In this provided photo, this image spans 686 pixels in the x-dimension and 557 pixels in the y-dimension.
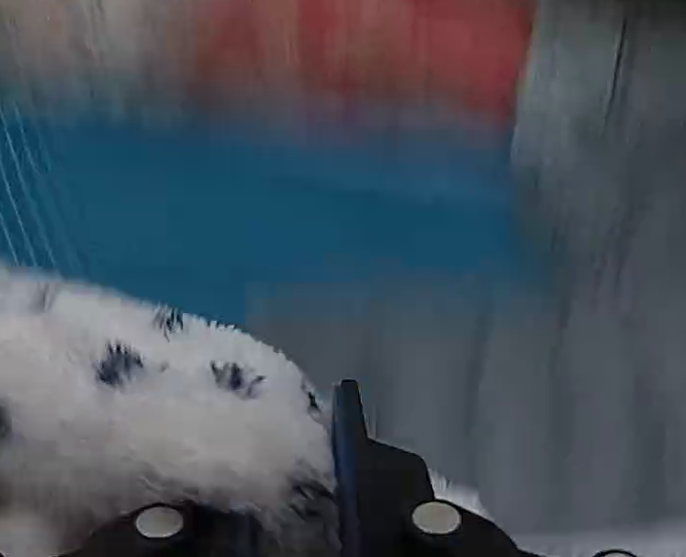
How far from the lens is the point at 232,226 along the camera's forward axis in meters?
0.403

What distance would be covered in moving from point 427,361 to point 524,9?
338 millimetres

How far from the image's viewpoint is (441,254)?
410 millimetres

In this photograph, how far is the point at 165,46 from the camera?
0.472m

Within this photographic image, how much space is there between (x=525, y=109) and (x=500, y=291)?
171 millimetres

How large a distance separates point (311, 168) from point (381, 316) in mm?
143

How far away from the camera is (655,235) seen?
37.4 centimetres

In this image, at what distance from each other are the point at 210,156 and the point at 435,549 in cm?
41.1

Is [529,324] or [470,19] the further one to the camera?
[470,19]

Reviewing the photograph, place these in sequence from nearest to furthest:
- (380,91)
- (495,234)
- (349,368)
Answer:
(349,368) < (495,234) < (380,91)

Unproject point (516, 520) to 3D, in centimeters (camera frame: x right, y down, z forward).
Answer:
(9.4, 12.9, 29.0)

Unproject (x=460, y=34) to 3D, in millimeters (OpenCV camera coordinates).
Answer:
(102, -203, 465)

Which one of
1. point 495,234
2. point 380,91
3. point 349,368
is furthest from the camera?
point 380,91

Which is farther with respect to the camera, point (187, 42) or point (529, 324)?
point (187, 42)

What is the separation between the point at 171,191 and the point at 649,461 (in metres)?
0.373

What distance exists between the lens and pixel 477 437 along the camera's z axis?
1.049ft

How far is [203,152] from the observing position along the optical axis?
450 millimetres

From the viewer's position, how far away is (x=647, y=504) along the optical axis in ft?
0.986

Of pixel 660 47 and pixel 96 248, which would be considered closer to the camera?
pixel 96 248

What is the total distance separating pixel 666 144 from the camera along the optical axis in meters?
0.412

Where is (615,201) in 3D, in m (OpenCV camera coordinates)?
(0.196, -0.053, 0.394)

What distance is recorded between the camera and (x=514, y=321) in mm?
378

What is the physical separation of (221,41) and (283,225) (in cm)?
18.4
